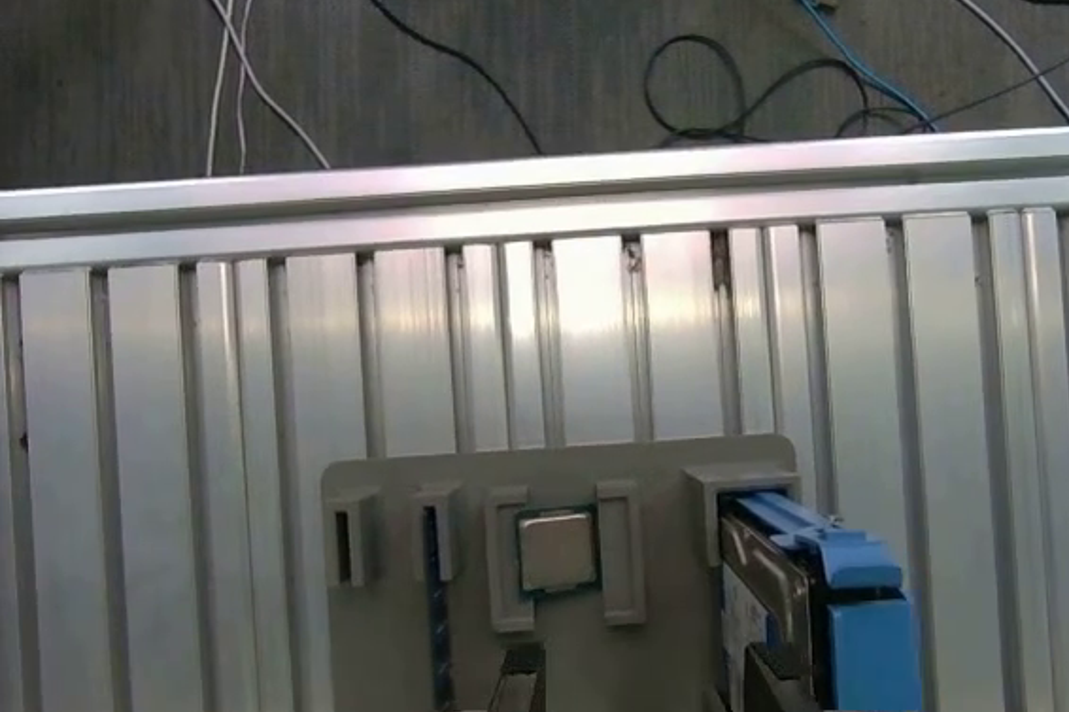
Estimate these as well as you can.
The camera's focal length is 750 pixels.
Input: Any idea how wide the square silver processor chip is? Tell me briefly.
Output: Approximately 3.1 cm.
